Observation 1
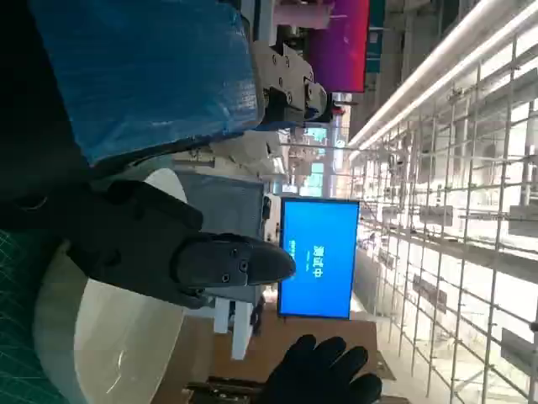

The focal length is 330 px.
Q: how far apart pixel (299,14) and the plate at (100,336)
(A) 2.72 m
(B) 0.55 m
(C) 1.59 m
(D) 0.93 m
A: C
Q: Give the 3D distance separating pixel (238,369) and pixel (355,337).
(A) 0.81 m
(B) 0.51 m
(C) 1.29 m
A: C
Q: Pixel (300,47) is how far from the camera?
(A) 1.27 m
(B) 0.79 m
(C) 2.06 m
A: C
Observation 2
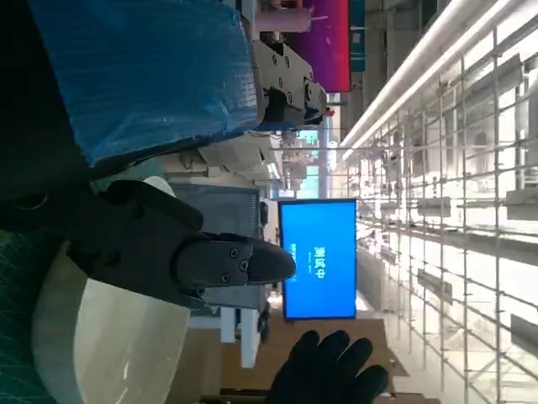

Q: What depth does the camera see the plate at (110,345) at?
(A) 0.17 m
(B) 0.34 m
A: B
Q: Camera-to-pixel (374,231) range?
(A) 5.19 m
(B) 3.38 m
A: A
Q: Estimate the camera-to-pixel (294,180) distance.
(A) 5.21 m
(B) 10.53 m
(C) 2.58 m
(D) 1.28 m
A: A
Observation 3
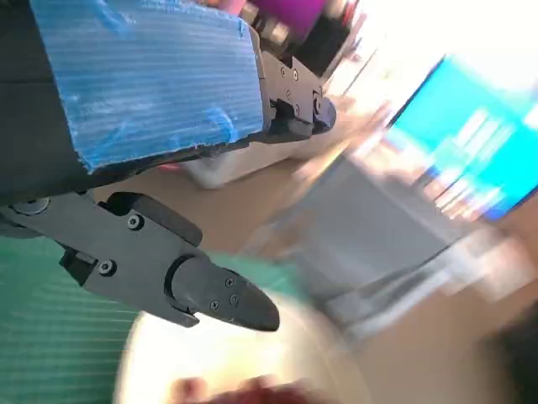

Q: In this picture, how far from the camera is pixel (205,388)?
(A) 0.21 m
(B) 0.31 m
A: B
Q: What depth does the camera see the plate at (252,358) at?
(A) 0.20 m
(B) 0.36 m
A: B
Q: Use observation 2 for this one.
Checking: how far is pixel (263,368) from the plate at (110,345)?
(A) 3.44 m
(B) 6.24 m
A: A
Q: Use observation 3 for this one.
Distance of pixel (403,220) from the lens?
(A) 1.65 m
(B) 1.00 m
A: B
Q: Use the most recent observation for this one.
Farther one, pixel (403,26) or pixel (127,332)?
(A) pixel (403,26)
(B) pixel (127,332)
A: A
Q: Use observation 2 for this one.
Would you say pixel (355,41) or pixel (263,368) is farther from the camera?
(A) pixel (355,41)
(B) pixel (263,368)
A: A
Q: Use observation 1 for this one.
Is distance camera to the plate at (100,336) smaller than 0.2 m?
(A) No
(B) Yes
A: A
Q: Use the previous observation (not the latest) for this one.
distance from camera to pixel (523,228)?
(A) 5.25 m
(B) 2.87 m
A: B
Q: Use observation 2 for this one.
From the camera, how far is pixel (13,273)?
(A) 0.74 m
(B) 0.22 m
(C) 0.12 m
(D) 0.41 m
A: B
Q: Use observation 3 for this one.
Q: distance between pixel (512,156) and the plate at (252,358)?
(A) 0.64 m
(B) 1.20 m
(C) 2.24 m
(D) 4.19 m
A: B
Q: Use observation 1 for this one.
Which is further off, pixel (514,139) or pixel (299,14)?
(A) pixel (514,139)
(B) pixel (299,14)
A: A
